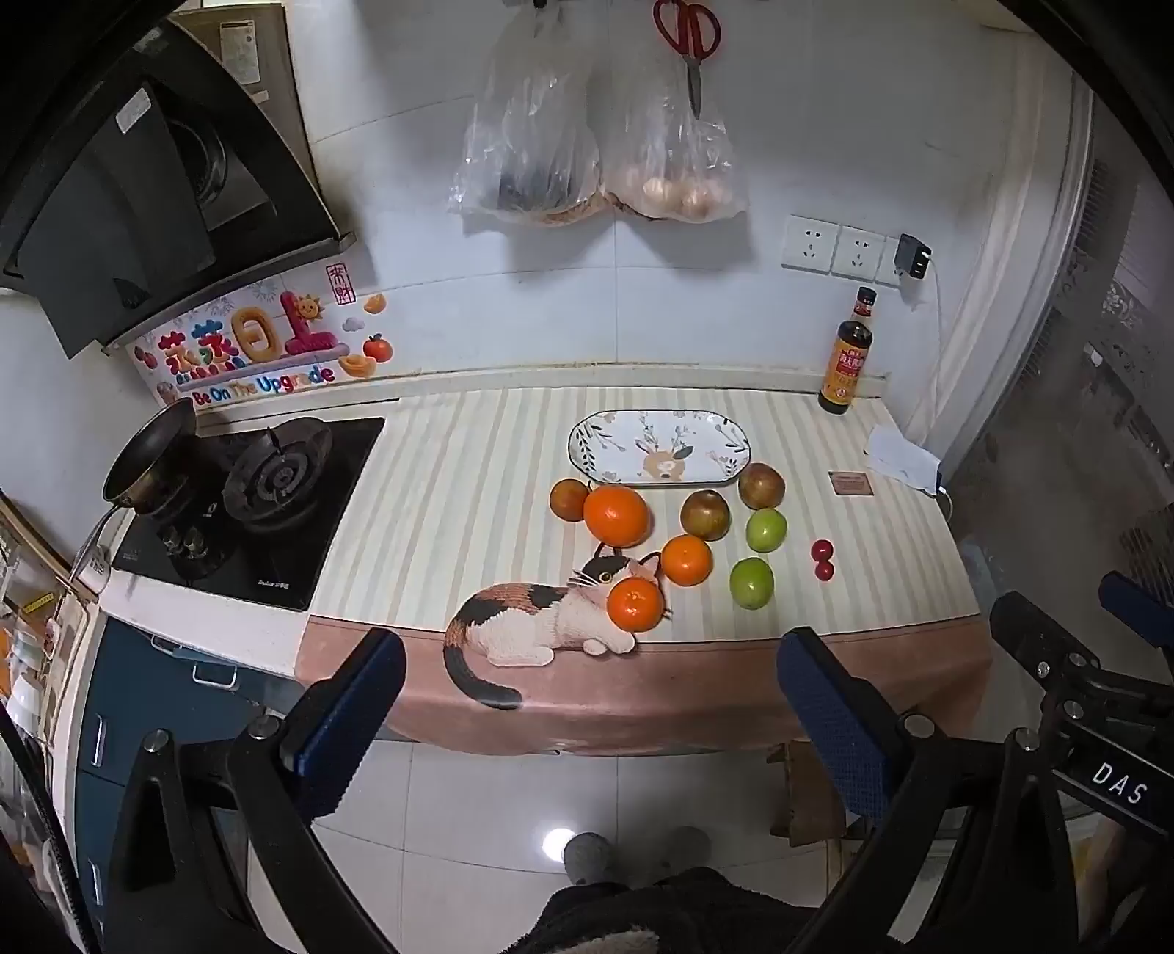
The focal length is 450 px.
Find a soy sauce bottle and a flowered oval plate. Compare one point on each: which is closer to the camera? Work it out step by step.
Soy sauce bottle: at (853, 339), depth ~ 61.4 cm
Flowered oval plate: at (637, 448), depth ~ 68.1 cm
Comparison: 61.4 < 68.1
Answer: soy sauce bottle
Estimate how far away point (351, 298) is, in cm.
64.7
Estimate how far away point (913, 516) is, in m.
0.581
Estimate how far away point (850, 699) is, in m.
0.075
